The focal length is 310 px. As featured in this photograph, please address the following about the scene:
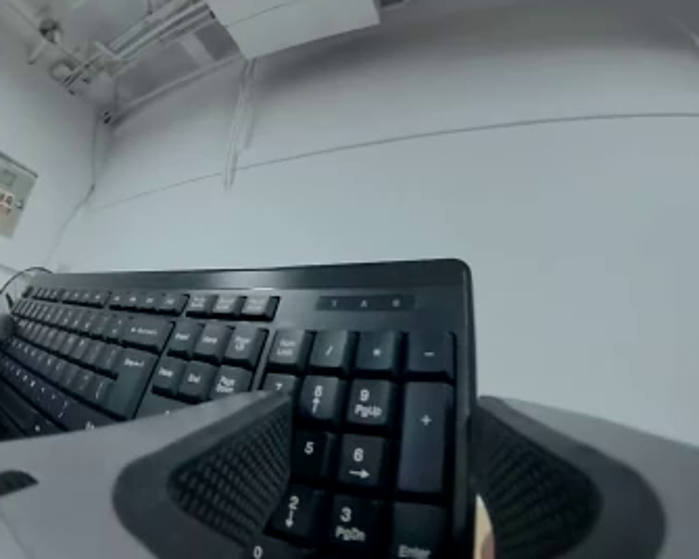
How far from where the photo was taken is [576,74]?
102.3cm

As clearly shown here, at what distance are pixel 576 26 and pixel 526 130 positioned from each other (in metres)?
0.860

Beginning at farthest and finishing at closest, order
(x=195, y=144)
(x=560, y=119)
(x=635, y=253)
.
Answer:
(x=195, y=144) > (x=560, y=119) > (x=635, y=253)

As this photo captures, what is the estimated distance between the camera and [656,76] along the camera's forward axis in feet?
2.833

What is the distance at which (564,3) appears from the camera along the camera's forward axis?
1.150m

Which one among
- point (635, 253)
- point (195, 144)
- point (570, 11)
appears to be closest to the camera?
point (635, 253)

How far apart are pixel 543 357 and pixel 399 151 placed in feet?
3.102

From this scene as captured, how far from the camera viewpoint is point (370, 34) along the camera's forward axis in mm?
1579

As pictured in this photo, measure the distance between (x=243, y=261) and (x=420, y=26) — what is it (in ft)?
5.349

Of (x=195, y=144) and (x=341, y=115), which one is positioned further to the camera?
(x=195, y=144)

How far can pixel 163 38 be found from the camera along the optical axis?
1.639m

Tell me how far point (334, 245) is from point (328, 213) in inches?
5.86

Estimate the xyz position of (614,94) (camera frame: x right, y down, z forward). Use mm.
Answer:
(1117, -762, 931)

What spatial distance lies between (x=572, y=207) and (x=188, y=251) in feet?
5.550

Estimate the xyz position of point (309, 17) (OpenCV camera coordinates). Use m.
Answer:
(-0.233, -1.340, 1.313)

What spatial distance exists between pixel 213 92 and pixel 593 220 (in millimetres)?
2398

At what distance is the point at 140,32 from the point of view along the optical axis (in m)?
1.568

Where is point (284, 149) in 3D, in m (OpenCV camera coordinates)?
(-0.332, -0.645, 1.486)

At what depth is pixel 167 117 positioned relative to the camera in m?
2.095

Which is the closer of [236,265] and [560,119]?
[560,119]

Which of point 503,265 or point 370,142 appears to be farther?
point 370,142

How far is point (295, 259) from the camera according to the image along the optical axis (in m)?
1.262

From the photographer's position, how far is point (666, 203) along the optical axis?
2.521 feet
